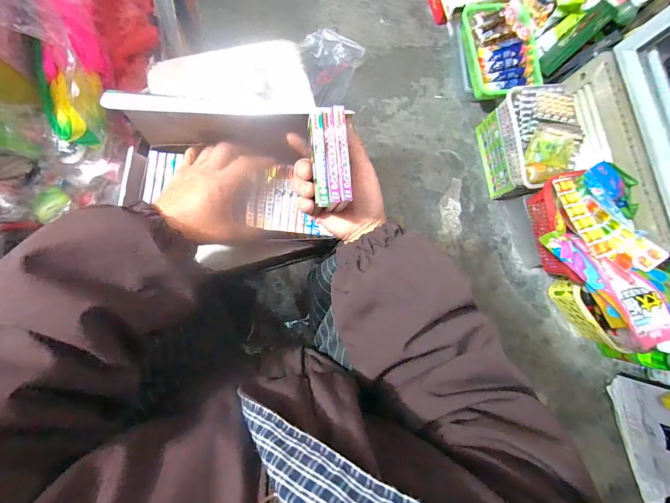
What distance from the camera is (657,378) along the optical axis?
829 millimetres

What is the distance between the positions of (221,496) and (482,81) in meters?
1.048

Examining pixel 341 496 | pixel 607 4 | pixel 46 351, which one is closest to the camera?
pixel 341 496

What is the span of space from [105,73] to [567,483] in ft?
2.589

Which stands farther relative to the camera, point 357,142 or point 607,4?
point 607,4

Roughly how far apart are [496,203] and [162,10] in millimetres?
977

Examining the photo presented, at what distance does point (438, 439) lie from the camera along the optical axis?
252 millimetres

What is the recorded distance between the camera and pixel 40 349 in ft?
0.722

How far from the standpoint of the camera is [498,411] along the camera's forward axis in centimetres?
26.7

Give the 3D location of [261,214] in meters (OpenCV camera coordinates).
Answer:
(-0.093, -0.047, 0.390)

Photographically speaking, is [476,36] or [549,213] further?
[476,36]

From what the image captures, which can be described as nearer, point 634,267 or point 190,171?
point 190,171

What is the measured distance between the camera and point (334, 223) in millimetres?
348

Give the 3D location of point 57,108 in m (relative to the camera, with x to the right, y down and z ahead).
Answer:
(-0.426, -0.219, 0.475)

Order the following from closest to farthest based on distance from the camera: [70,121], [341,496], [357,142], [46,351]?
[341,496], [46,351], [357,142], [70,121]

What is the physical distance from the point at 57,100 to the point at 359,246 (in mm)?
518

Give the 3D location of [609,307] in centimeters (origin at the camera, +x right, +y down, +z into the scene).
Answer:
(60.6, 12.4, 68.5)

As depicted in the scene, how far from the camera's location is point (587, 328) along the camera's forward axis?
2.888 ft

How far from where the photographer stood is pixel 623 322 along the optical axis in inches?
26.01

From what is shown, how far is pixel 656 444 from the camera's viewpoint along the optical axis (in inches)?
33.32

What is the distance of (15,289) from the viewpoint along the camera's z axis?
222 mm

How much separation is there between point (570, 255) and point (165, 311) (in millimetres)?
835

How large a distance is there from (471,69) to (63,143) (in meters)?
0.990
